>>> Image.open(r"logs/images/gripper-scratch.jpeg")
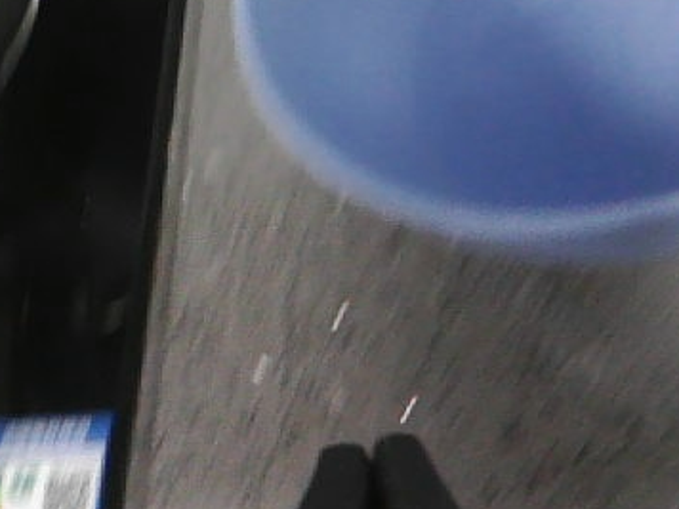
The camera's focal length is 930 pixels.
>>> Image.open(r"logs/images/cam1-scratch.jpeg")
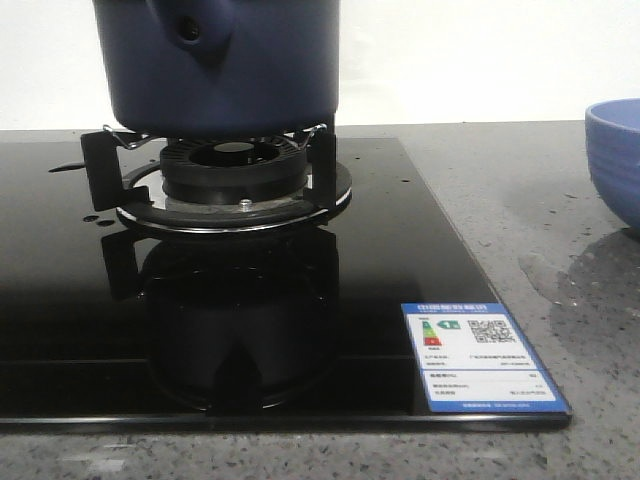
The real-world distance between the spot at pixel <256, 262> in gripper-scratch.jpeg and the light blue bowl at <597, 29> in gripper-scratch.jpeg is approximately 11.2 cm.
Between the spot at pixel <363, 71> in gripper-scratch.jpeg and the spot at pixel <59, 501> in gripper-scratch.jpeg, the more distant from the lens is the spot at pixel <59, 501> in gripper-scratch.jpeg.
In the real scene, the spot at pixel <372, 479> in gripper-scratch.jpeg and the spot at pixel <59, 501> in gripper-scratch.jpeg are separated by 18.4 cm, point to point.
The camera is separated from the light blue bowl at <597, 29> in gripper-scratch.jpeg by 23.6 cm.
